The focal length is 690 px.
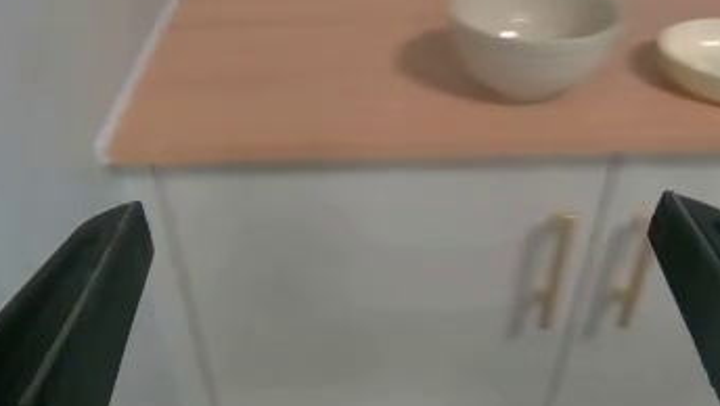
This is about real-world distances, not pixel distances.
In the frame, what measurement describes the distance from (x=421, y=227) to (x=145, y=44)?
31.1 cm

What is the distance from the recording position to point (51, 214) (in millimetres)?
448

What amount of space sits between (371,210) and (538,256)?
175 mm

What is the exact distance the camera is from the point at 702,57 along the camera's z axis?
2.147ft

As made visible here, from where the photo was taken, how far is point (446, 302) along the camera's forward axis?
672 millimetres

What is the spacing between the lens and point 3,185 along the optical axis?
0.393 metres

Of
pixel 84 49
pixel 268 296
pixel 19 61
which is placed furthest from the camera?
pixel 268 296

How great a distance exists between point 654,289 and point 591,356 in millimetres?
111

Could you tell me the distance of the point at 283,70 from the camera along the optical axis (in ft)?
2.056

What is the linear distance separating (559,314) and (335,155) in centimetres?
31.7

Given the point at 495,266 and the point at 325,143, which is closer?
the point at 325,143

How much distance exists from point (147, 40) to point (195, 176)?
0.605 feet

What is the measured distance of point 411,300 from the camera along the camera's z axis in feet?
2.180

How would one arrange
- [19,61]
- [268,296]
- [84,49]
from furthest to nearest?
[268,296] > [84,49] > [19,61]

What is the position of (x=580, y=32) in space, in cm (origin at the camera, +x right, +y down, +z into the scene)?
(19.8, -15.3, 62.5)

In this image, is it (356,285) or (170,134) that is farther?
(356,285)

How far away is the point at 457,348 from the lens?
28.22 inches

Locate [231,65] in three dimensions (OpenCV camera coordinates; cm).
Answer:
(-11.9, -12.5, 63.3)

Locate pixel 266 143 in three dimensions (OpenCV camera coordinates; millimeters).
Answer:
(-72, -45, 524)

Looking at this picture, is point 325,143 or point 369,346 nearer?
point 325,143

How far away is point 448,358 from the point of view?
0.728 m

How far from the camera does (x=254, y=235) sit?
59.3cm

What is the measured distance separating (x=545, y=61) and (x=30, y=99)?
1.205ft
